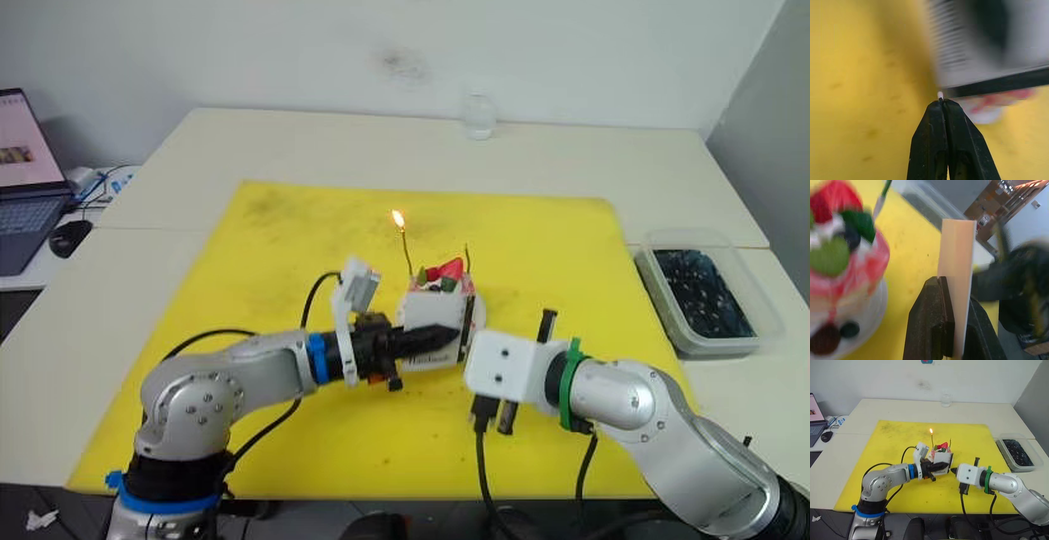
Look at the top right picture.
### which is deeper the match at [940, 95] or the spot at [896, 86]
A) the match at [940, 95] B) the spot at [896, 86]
B) the spot at [896, 86]

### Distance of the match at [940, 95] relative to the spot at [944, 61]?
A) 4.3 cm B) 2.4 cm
B) 2.4 cm

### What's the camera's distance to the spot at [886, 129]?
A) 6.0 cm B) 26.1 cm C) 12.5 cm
C) 12.5 cm

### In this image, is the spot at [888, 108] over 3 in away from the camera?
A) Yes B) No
A) Yes

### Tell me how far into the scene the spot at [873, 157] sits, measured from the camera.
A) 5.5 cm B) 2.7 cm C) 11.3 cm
C) 11.3 cm

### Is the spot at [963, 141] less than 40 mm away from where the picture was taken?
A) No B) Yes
A) No

